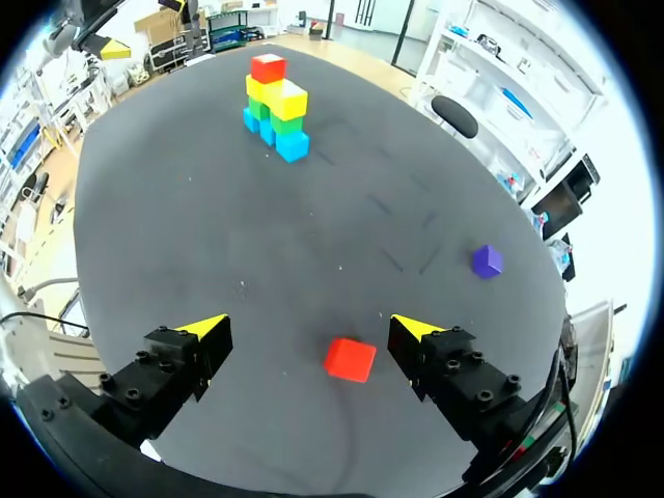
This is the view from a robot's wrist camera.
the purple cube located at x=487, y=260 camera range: 8.0 inches
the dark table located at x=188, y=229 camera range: 8.1 inches
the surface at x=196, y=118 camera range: 11.5 inches
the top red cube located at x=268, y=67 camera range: 7.0 inches
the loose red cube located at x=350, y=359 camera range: 5.7 inches
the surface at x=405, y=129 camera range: 13.0 inches
